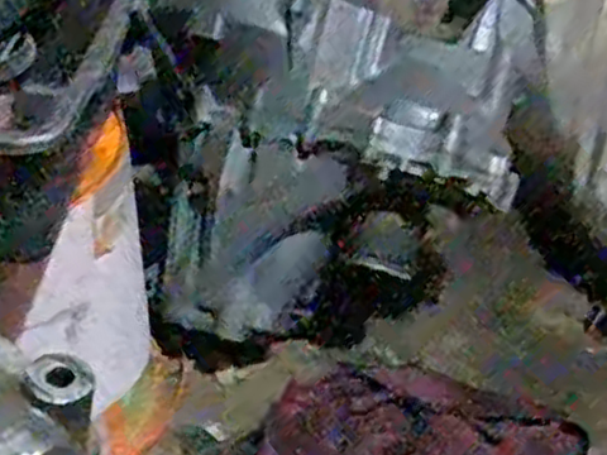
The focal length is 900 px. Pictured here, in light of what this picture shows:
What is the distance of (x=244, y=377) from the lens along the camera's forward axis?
1041 millimetres

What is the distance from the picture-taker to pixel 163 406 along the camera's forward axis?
1.003 m

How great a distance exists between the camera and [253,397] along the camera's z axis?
104.2 centimetres

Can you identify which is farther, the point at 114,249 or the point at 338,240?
the point at 338,240

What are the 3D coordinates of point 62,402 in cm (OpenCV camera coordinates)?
(-7.8, 5.6, 28.7)

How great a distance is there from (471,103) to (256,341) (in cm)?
37.0

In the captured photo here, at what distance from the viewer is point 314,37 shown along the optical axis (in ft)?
2.966

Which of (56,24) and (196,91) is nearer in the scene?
(56,24)

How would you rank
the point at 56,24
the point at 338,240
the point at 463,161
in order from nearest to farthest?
the point at 56,24
the point at 463,161
the point at 338,240

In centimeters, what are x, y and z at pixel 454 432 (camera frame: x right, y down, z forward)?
(16.5, 22.5, 97.8)

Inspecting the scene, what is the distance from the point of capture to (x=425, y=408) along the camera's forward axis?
3.260ft

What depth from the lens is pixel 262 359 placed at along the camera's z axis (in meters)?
1.043

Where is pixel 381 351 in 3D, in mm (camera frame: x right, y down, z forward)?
(88, 141, 1014)

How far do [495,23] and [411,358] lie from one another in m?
0.607

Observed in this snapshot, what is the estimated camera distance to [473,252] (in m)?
1.022

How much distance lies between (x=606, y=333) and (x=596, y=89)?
0.320 m

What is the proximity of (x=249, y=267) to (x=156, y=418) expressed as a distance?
19.9 cm

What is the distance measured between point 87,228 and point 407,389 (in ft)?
1.396

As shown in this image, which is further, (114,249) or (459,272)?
(459,272)

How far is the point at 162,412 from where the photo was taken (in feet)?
3.278

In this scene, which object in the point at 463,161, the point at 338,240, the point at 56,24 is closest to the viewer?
the point at 56,24

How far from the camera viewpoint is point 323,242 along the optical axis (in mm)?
998

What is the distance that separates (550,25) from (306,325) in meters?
0.558
